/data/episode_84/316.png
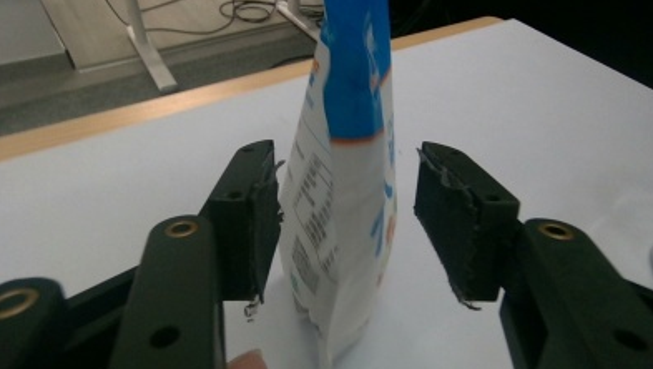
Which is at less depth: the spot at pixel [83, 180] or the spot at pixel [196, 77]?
The spot at pixel [83, 180]
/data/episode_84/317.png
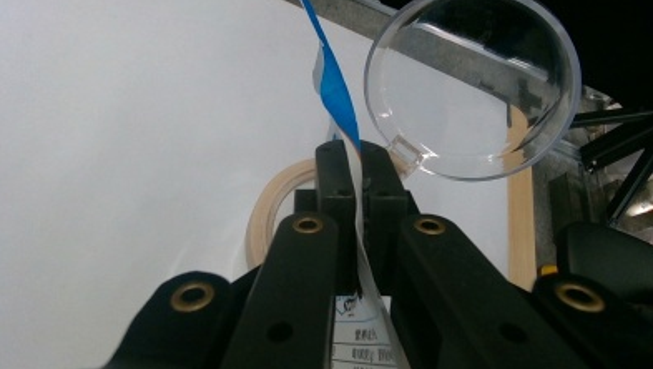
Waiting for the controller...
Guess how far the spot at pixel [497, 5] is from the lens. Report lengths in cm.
12.6 centimetres
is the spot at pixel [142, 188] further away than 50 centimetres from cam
No
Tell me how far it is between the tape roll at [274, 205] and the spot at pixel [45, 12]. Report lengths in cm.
26.0 centimetres
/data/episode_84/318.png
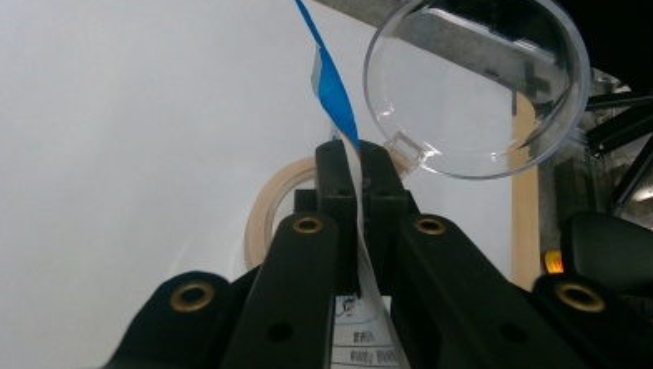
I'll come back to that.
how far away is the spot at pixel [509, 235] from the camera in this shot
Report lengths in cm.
30.3 centimetres
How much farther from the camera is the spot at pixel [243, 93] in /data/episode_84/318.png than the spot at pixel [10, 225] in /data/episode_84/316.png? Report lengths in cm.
6.7 centimetres
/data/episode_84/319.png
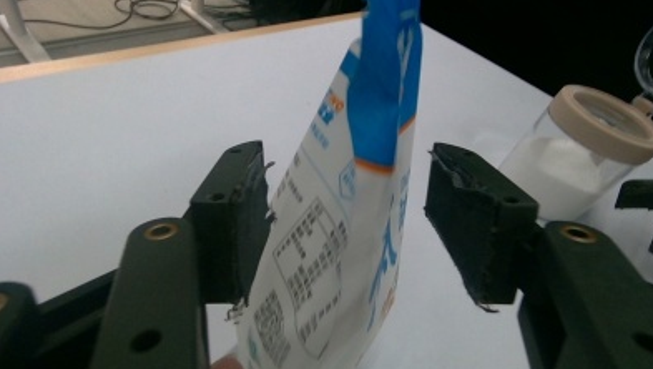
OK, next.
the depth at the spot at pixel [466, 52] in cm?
56.0 centimetres
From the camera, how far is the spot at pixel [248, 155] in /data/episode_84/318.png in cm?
26.2 centimetres
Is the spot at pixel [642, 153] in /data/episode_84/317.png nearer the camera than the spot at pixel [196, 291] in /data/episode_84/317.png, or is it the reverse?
The spot at pixel [196, 291] in /data/episode_84/317.png
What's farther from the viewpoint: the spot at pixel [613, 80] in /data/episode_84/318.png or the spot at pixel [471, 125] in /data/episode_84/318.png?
The spot at pixel [613, 80] in /data/episode_84/318.png
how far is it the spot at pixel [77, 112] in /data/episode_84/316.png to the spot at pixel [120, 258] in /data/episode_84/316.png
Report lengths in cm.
125.1 centimetres
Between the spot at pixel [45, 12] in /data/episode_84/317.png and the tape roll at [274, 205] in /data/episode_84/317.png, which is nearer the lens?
The tape roll at [274, 205] in /data/episode_84/317.png
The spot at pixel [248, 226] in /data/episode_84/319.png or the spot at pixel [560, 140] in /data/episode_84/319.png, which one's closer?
The spot at pixel [248, 226] in /data/episode_84/319.png
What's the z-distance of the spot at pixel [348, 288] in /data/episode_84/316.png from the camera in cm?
12.9 centimetres
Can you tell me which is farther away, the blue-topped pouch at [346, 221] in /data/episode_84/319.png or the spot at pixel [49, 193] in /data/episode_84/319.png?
The spot at pixel [49, 193] in /data/episode_84/319.png
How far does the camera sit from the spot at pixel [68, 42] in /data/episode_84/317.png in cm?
26.2 centimetres
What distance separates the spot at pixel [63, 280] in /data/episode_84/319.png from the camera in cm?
18.0 centimetres
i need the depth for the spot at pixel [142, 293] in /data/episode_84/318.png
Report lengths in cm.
20.8 centimetres
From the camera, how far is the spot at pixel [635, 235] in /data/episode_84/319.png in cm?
33.5 centimetres
